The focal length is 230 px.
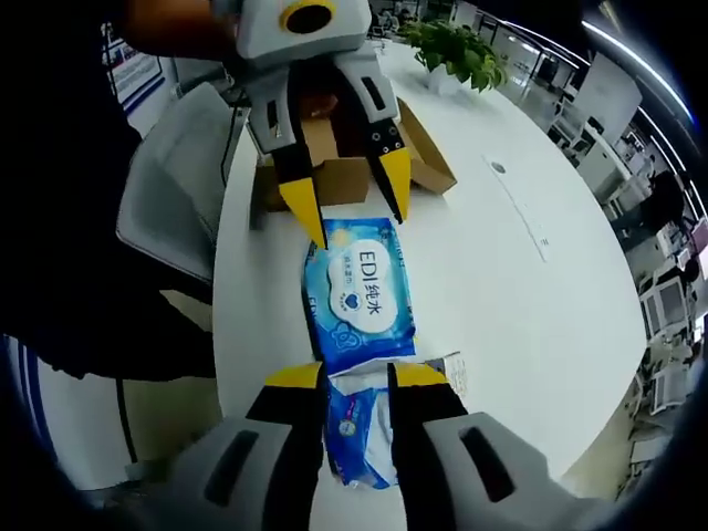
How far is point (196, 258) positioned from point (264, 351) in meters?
0.17

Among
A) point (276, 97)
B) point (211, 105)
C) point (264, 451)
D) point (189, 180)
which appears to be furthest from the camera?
point (211, 105)

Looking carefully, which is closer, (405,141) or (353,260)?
(353,260)

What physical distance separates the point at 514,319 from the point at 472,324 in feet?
0.27

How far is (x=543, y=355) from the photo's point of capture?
259 millimetres

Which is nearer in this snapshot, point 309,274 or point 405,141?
point 309,274

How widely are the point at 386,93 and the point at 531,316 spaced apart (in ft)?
1.22

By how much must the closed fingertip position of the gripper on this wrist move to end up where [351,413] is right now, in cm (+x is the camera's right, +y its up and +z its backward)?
(-1.5, -9.2, -6.4)

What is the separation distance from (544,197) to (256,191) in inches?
26.05

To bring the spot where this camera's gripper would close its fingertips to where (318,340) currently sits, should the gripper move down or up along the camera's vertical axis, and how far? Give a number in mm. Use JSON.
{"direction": "down", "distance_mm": 29}

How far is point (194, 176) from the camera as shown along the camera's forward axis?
1.046 feet

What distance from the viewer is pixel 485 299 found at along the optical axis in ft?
0.98

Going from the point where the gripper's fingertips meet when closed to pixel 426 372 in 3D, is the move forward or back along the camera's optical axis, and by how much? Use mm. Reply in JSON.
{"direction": "back", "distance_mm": 36}

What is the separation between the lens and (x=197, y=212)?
0.31 meters

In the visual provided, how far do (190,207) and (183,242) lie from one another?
7.3cm

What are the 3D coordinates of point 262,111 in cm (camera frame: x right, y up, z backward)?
(-5.6, 9.2, -11.3)

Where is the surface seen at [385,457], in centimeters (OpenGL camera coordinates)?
(3.0, -18.9, -16.4)

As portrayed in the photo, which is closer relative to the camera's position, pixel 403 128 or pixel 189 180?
pixel 189 180

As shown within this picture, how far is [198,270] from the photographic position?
0.28 metres

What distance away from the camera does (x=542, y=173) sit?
0.49m

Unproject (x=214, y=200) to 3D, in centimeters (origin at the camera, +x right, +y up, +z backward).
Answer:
(-25.8, 11.1, -36.1)

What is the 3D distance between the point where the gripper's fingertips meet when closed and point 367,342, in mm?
116

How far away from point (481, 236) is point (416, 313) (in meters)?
0.19

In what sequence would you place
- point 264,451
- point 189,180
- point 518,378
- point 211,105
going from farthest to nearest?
point 211,105, point 189,180, point 518,378, point 264,451

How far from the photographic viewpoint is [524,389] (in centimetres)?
23.6

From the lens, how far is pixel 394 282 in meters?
0.26

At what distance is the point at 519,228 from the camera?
37.0 cm
